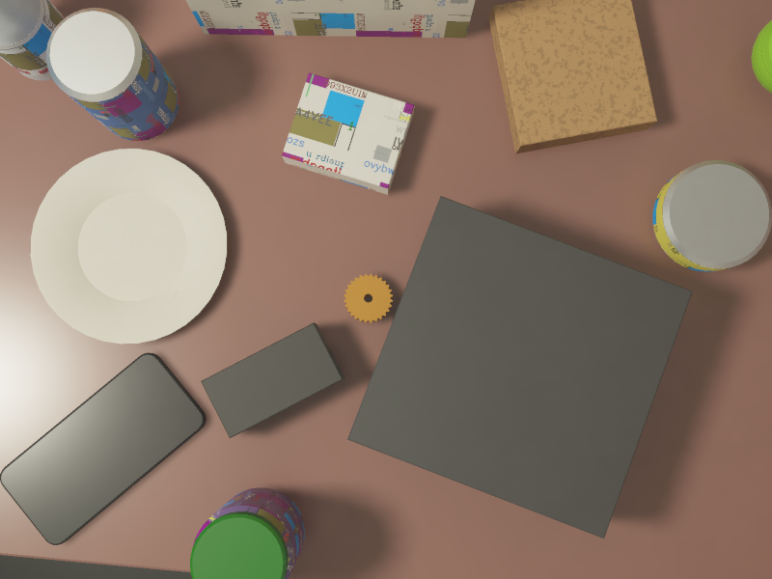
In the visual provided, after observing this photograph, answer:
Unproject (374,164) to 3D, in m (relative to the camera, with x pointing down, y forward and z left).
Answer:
(-0.098, 0.714, 0.009)

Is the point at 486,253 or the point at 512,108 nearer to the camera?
the point at 486,253

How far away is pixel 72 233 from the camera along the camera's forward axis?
73.2 centimetres

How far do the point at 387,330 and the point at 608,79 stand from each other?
26.3 centimetres

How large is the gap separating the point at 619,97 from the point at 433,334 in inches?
9.63

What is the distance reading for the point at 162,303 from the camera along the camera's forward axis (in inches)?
28.55

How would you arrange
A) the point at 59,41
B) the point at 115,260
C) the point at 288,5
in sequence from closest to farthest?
the point at 59,41 → the point at 288,5 → the point at 115,260

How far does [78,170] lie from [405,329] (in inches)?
11.70

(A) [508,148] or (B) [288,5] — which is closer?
(B) [288,5]

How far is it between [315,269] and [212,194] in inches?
3.96

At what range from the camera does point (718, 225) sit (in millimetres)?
704

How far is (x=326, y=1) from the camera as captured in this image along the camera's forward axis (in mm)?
677

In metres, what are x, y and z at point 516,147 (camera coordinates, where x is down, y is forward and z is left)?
(-0.114, 0.732, -0.105)

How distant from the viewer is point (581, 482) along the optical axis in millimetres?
641

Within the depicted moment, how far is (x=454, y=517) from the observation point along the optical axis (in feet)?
2.37

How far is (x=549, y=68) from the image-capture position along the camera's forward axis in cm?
71.8

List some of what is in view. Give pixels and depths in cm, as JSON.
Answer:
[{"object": "box", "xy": [521, 367], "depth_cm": 64.7}, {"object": "jar", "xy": [249, 538], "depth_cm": 60.8}]

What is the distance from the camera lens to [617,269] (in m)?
0.65
